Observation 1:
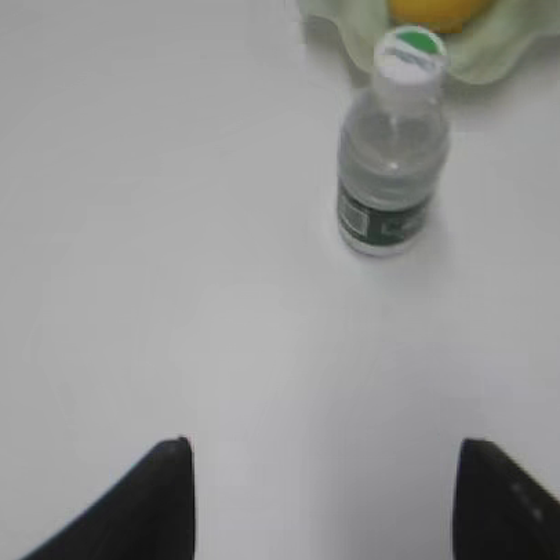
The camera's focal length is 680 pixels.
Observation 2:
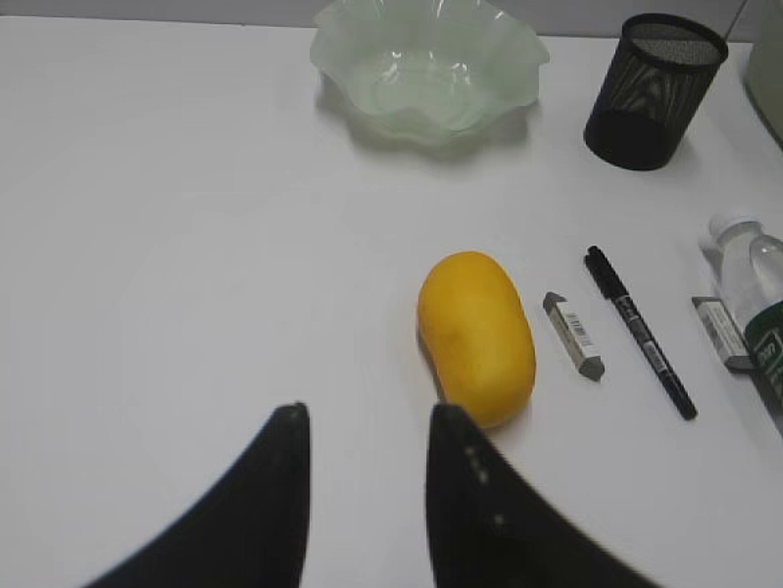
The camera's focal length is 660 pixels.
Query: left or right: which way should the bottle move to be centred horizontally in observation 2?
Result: left
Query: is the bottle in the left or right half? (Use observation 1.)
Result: right
